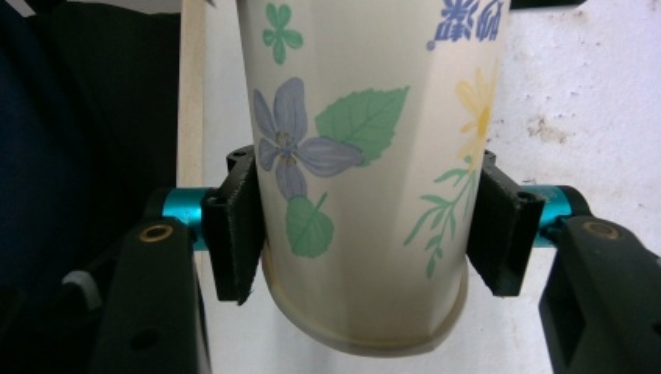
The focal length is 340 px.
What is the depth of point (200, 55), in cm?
17.4
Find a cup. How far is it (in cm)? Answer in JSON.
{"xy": [373, 70], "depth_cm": 6.0}
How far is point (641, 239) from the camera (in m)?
0.169
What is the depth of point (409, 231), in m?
0.074
